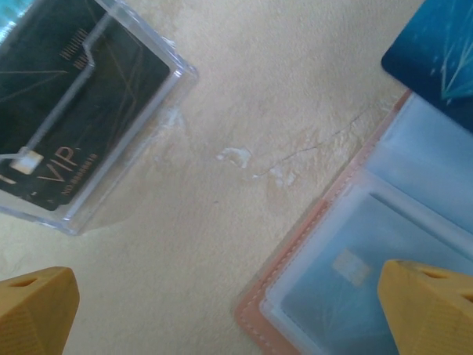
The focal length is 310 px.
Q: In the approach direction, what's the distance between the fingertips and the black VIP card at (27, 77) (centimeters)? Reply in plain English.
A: Around 5.9 centimetres to go.
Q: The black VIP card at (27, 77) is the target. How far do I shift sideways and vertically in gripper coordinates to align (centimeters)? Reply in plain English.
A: Move the gripper 8.2 centimetres left and 5.0 centimetres up.
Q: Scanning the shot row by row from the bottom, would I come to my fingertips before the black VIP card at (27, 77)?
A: Yes.
